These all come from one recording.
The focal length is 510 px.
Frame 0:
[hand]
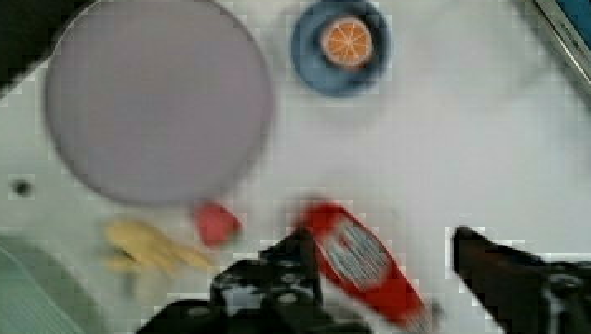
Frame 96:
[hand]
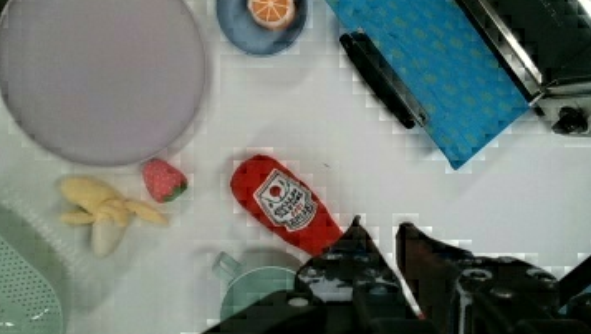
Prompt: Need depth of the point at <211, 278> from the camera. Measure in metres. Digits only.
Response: 0.618

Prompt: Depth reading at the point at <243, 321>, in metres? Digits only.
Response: 0.101

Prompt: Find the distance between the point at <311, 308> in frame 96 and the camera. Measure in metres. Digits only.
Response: 0.107

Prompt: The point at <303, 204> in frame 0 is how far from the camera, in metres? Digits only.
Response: 0.595

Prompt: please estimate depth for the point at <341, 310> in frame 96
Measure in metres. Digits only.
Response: 0.114

